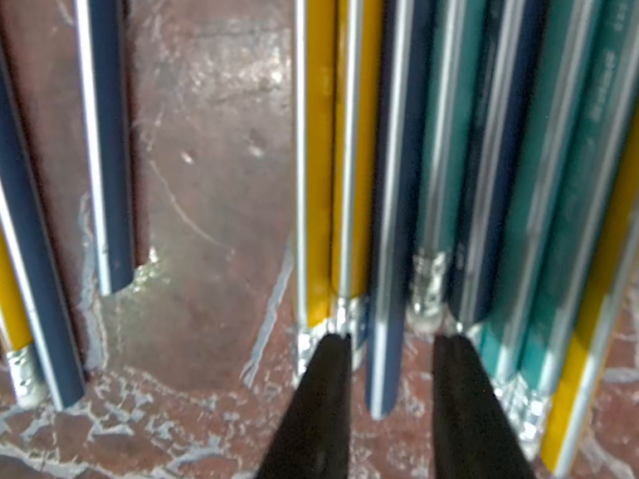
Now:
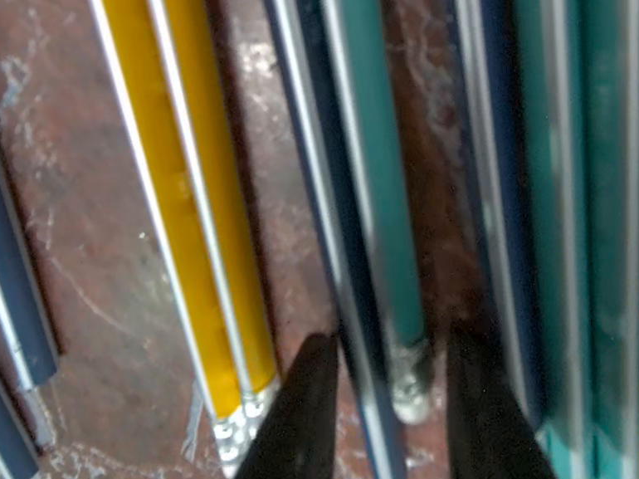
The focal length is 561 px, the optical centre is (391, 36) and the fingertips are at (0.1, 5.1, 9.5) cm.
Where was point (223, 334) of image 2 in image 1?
[330, 240]
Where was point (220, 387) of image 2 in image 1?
[314, 295]
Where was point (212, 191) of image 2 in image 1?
[356, 89]
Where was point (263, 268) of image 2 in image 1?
[373, 178]
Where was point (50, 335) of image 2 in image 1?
[132, 244]
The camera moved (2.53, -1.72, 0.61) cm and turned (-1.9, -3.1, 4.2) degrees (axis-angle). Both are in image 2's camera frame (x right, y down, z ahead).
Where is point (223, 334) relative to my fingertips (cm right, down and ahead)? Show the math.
In image 1: (330, 240)
Lens distortion: small
Corrected for the turn = (330, 240) rotated by (1.9, 3.1, -4.2) degrees = (375, 221)
Disparity in x = 375 - 223 = 152 px
Pixels from centre = 375 - 391 = -16 px
Depth = (focal length · move right - pixels from centre · move ahead) / disparity = (561 · 2.53 - (-16) · 0.61) / 152 = (1419.33 - (-9.76)) / 152 = 1429.09 / 152 = 9.4 cm
Right of the camera ≈ -2.8 cm
Down from the camera ≈ 4.7 cm
From the fingertips = (right, down, depth) - fingertips = (-2.8, 4.7, 9.4) - (0.1, 5.1, 9.5) = (-2.9, -0.4, -0.1) cm
Between the fingers? maybe
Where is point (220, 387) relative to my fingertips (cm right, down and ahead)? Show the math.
In image 1: (314, 295)
Lens distortion: small
Corrected for the turn = (314, 295) rotated by (1.9, 3.1, -4.2) degrees = (364, 275)
Disparity in x = 364 - 220 = 144 px
Pixels from centre = 364 - 391 = -27 px
Depth = (focal length · move right - pixels from centre · move ahead) / disparity = (561 · 2.53 - (-27) · 0.61) / 144 = (1419.33 - (-16.47)) / 144 = 1435.8 / 144 = 10.0 cm
Right of the camera ≈ -3.1 cm
Down from the camera ≈ 5.8 cm
From the fingertips = (right, down, depth) - fingertips = (-3.1, 5.8, 10.0) - (0.1, 5.1, 9.5) = (-3.2, 0.7, 0.5) cm
Between the fingers? maybe
